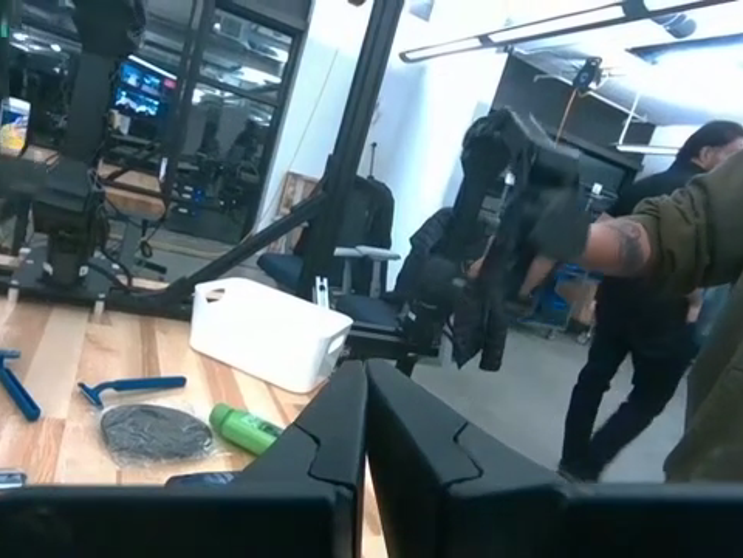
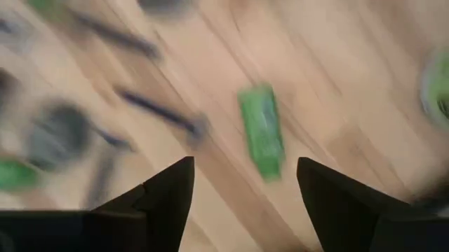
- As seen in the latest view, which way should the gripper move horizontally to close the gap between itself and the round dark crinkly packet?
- left
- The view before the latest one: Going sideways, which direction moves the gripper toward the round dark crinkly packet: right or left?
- left
